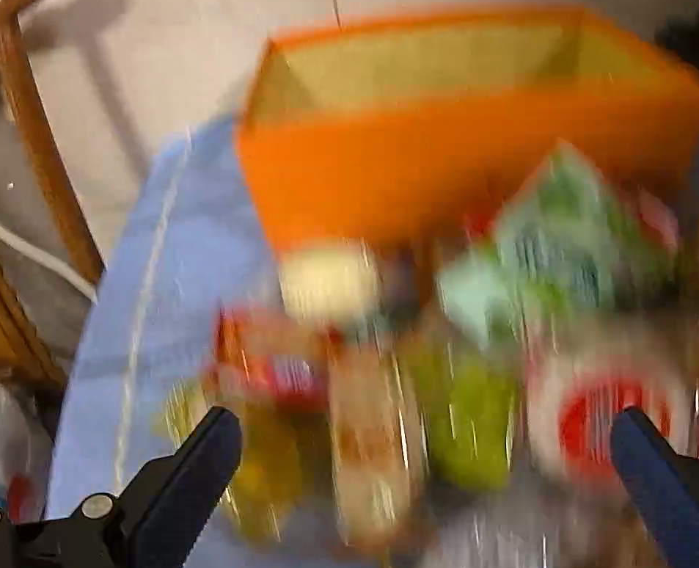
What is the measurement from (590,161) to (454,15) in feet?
0.730

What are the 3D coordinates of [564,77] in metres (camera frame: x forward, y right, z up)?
(0.428, 0.231, 0.234)

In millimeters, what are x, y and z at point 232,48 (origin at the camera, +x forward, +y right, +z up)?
(461, -144, 266)

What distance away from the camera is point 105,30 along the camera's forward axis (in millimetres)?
417

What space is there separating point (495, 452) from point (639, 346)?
80 millimetres

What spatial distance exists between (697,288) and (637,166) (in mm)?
101

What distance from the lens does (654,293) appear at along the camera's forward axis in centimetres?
19.1

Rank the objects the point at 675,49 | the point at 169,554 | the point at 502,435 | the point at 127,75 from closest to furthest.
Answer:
the point at 169,554
the point at 502,435
the point at 675,49
the point at 127,75

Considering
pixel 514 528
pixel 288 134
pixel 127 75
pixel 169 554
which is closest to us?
pixel 169 554

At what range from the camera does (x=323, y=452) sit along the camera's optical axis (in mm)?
224

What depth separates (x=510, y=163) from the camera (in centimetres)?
26.5

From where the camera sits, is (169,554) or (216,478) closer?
(169,554)

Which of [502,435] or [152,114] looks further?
[152,114]

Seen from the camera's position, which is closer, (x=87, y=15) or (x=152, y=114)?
(x=87, y=15)

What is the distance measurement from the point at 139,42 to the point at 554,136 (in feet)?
1.518

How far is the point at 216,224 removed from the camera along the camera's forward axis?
0.393 metres

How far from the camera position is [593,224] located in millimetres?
206

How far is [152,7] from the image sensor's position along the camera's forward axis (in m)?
0.409

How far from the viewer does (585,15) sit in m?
0.369

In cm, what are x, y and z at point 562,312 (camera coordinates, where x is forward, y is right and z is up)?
(19.7, 10.0, -1.4)

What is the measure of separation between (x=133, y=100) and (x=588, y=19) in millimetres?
535

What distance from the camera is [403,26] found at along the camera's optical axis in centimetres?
38.7

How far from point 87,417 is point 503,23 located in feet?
1.658
